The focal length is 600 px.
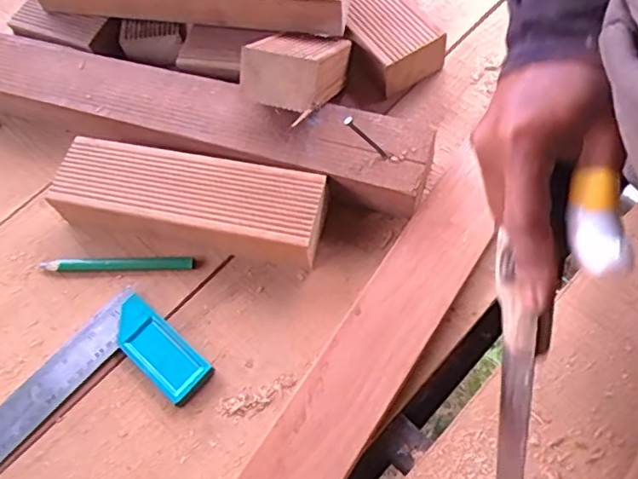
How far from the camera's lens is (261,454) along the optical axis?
1.387 feet

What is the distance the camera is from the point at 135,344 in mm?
469

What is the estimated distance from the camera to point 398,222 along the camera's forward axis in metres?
0.514

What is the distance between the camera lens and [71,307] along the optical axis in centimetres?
50.2

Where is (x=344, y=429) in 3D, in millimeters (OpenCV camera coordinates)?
(18, 136, 427)

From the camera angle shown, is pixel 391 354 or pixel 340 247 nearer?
pixel 391 354

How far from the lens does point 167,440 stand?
17.54 inches

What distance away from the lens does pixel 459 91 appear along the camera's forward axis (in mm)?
577

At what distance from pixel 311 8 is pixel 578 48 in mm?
288

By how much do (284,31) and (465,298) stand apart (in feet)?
0.966

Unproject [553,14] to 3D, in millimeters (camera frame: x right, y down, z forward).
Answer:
(128, -123, 326)

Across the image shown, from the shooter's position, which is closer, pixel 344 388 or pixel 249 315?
pixel 344 388

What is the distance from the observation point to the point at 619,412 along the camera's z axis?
42.8 centimetres

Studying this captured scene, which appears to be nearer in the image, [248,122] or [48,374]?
[48,374]

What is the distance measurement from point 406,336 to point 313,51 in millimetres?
245

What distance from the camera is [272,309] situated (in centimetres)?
48.7

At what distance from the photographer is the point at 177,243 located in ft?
1.679

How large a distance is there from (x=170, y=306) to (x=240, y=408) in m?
0.107

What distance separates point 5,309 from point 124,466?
0.174 metres

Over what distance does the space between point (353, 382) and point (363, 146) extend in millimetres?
194

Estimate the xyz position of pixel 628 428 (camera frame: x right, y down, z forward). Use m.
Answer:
(0.219, 0.133, 0.422)
